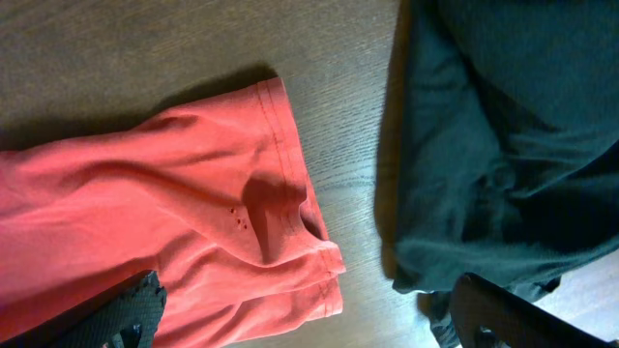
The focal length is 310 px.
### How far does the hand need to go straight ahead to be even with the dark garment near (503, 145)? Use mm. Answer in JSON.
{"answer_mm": 126}

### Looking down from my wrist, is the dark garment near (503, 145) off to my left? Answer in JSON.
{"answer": false}

